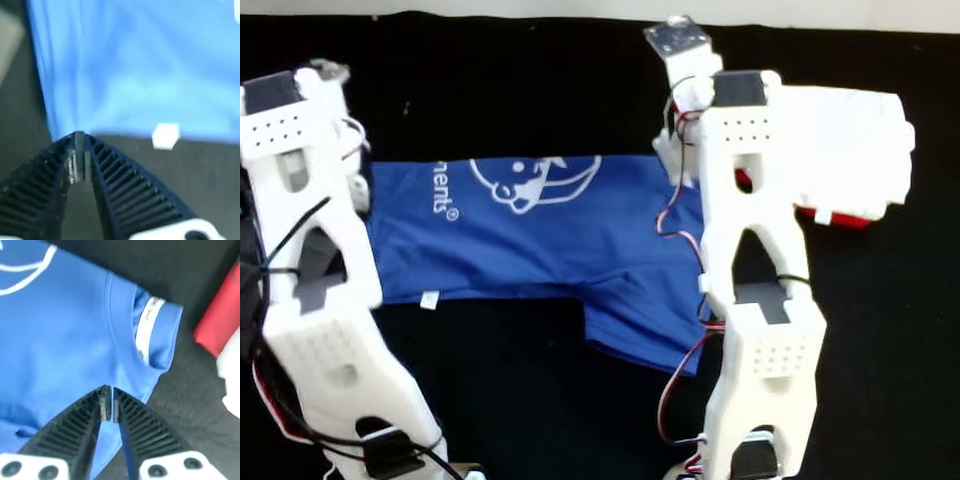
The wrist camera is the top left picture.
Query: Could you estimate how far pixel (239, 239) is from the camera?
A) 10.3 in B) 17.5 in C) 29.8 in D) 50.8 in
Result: A
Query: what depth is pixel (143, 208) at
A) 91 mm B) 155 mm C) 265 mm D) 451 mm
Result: A
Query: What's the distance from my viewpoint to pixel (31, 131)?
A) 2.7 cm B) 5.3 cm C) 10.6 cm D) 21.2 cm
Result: D
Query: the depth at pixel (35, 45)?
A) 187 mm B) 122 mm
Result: A
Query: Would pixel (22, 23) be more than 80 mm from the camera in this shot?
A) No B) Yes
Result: B
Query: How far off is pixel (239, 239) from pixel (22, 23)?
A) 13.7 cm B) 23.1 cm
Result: B
